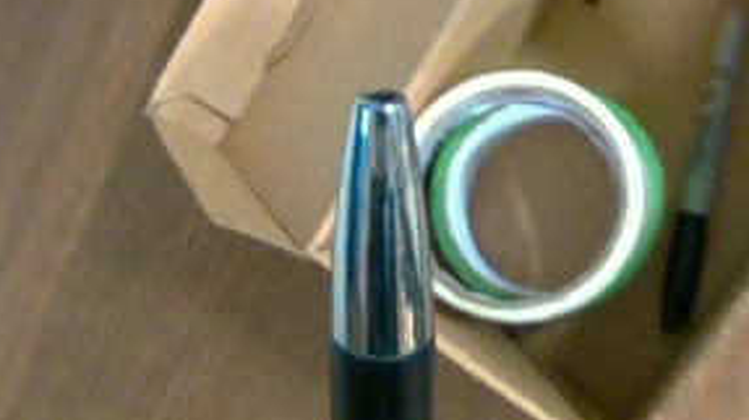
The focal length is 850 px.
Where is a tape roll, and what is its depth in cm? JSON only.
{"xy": [504, 103], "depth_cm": 31.5}
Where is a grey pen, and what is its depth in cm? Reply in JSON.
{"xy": [382, 356], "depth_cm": 8.1}
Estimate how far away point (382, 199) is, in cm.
7.7
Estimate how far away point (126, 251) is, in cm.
43.8
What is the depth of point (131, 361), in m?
0.440
